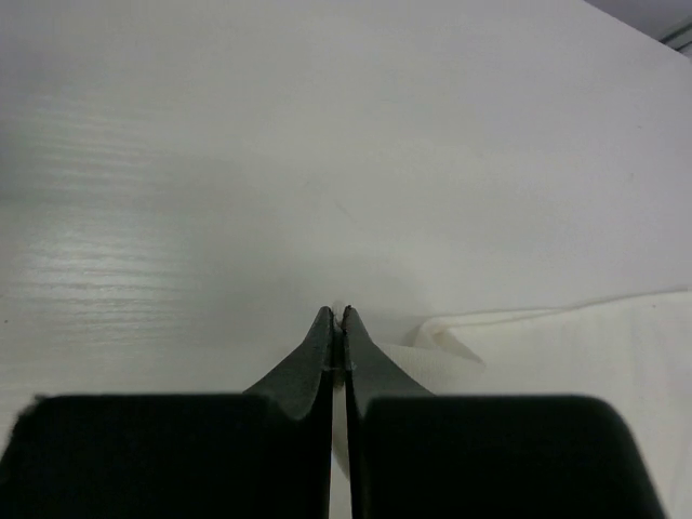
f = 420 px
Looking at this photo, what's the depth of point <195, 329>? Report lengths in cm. 17.4 cm.
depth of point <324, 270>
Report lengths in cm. Maybe 20.9 cm.
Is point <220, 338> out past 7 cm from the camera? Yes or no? yes
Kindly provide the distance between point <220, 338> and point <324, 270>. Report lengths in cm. Somewhere around 6.0 cm.
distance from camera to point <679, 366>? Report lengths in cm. 35.0 cm or so.
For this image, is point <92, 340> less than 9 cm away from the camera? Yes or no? no
